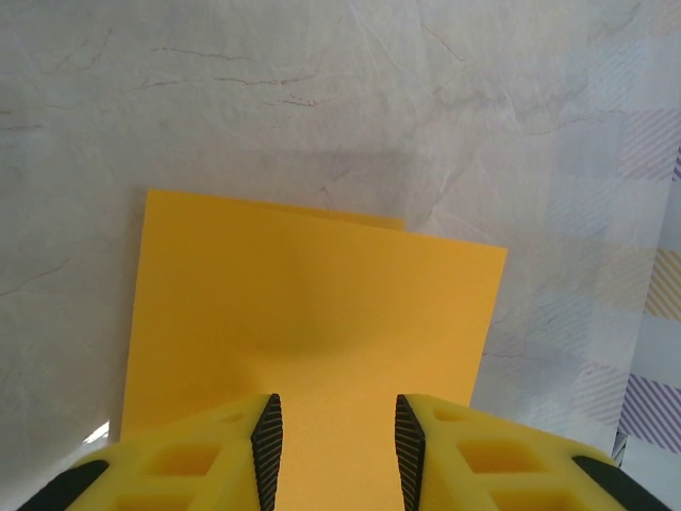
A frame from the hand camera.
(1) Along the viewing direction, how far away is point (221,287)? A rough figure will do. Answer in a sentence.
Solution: From the viewpoint of this photo, point (221,287) is 9 centimetres away.
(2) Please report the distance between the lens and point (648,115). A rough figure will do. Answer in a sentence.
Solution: In camera coordinates, point (648,115) has a depth of 35 centimetres.
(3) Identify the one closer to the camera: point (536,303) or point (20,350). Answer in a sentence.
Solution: Of the two, point (536,303) and point (20,350), the one nearest the camera is point (20,350).
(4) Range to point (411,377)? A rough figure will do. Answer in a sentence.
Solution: The distance between the lens and point (411,377) is 12 centimetres.
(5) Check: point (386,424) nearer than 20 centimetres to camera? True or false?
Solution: true
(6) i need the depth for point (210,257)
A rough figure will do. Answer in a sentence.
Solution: The camera sees point (210,257) at a depth of 9 centimetres.
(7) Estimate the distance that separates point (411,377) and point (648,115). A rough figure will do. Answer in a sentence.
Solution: Point (411,377) and point (648,115) sit about 37 centimetres from each other.
